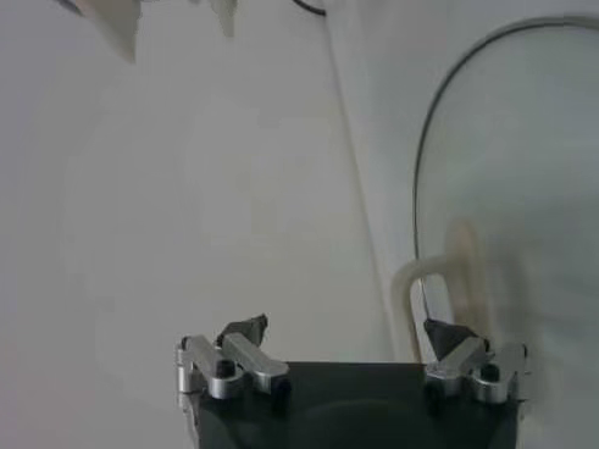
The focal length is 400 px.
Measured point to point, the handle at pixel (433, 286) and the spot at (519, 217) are 6 inches apart.
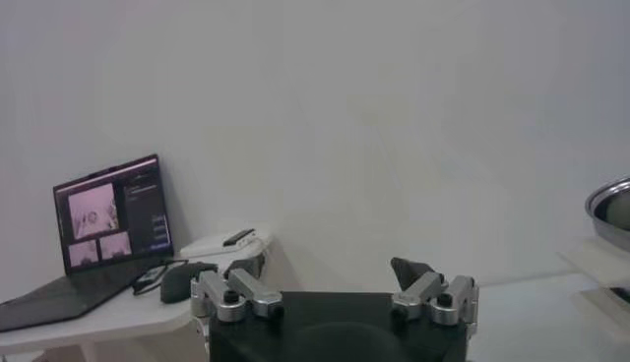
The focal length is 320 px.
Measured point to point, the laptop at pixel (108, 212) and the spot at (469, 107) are 35 inches apart.
